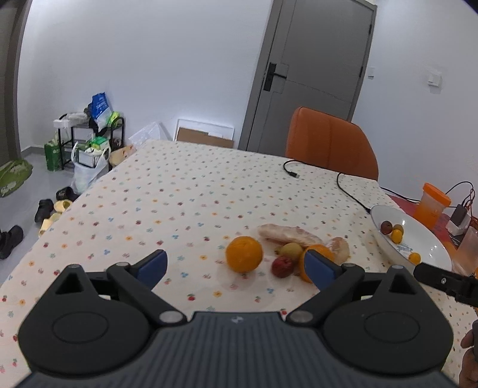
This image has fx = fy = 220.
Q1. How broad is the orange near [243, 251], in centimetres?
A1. 3.9 centimetres.

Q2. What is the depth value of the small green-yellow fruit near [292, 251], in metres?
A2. 0.245 metres.

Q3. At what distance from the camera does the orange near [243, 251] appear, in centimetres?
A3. 21.8 centimetres.

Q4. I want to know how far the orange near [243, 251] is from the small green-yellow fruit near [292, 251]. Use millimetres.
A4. 64 millimetres.

